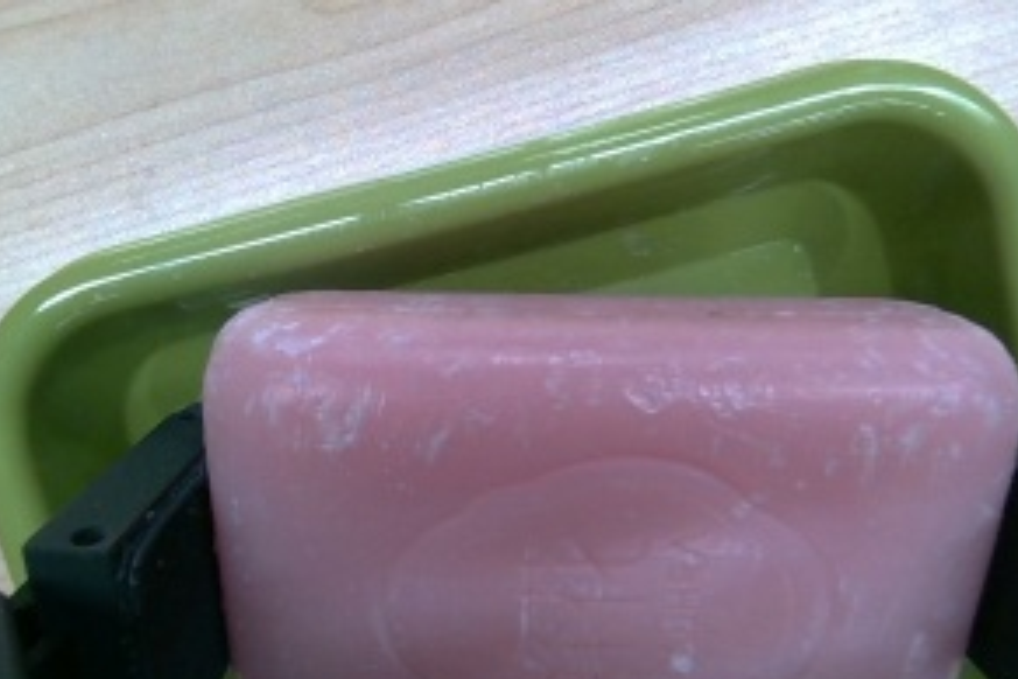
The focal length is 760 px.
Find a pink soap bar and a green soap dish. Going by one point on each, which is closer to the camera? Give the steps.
Pink soap bar: pixel (610, 516), depth ~ 7.0 cm
Green soap dish: pixel (841, 180), depth ~ 10.1 cm
Compare the depths: 7.0 < 10.1
Closer to the camera: pink soap bar
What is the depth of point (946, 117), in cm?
8.1
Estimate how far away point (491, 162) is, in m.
0.084
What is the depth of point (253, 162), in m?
0.120
